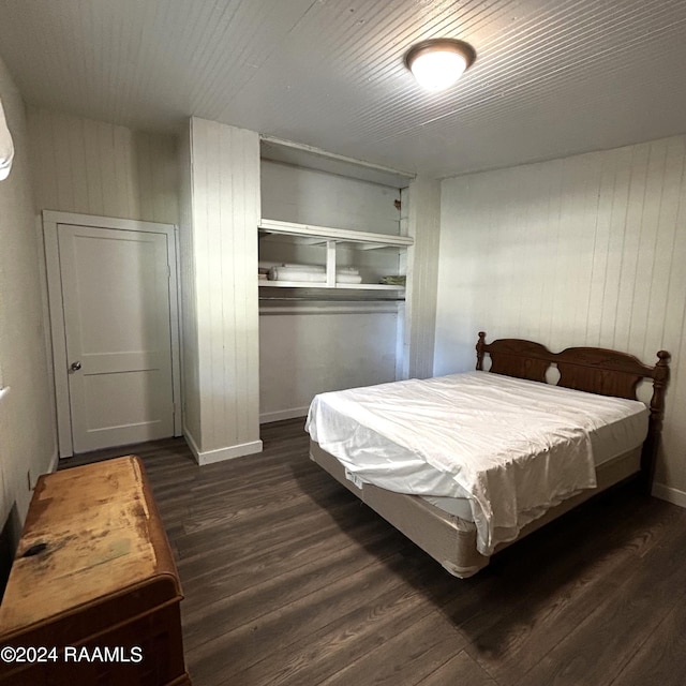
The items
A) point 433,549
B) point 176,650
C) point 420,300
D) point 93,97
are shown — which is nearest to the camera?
point 176,650

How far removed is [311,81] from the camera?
2.29m

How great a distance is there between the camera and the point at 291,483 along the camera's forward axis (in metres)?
2.93

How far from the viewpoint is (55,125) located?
9.62 feet

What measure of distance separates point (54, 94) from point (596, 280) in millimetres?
4329

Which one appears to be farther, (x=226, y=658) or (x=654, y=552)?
(x=654, y=552)

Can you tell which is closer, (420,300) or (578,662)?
(578,662)

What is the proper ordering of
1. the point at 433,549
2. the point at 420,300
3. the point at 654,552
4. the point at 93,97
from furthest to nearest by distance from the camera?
the point at 420,300, the point at 93,97, the point at 654,552, the point at 433,549

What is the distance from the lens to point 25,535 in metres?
1.23

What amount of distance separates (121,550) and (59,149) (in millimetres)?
3208

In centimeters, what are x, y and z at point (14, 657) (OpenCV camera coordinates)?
(-77, 73, 88)

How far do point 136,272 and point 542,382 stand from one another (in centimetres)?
385

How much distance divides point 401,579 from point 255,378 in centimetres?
200

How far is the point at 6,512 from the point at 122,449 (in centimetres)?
205

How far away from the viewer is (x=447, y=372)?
452cm

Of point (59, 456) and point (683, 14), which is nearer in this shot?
point (683, 14)

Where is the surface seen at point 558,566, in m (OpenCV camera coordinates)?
(1.20, 1.24, 2.09)

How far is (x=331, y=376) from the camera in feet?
14.9

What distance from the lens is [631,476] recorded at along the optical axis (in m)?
2.90

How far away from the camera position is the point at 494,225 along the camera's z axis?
392 cm

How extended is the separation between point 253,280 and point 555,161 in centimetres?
289

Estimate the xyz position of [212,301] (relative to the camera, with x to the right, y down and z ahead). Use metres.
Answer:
(-1.06, -0.34, 3.08)

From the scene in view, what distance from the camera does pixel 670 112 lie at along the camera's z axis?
242 centimetres
